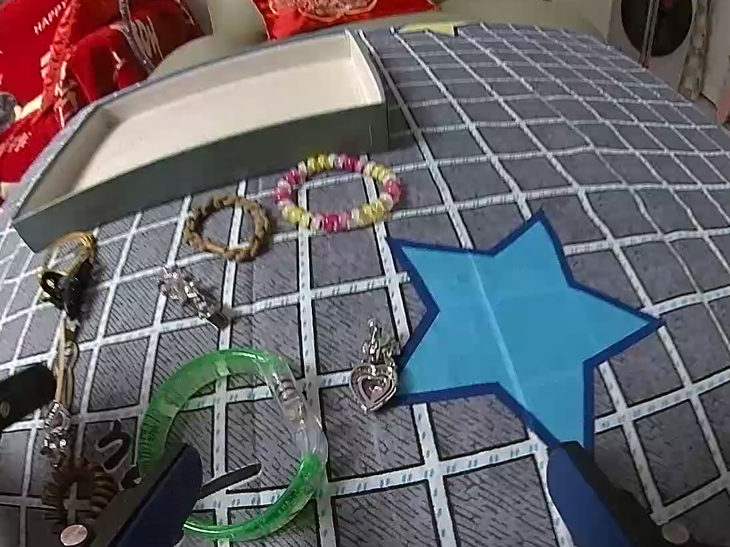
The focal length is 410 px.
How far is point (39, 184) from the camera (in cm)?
24.8
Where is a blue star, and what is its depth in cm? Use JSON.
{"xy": [511, 327], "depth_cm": 16.5}
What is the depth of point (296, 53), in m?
0.343
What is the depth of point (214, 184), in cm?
24.0
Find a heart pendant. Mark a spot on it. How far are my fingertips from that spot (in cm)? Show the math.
Where the fingertips would meet: pixel (376, 443), depth: about 12.9 cm
Heart pendant: pixel (375, 385), depth: about 15.3 cm
Ahead = object depth - fingertip depth = 15.3 - 12.9 = 2.4 cm
Right of the fingertips: about 0.0 cm
Down from the fingertips: about -1.6 cm
Total distance = sqrt(ahead^2 + right^2 + down^2) = sqrt(2.4^2 + 0.0^2 + (-1.6)^2) = 2.9 cm
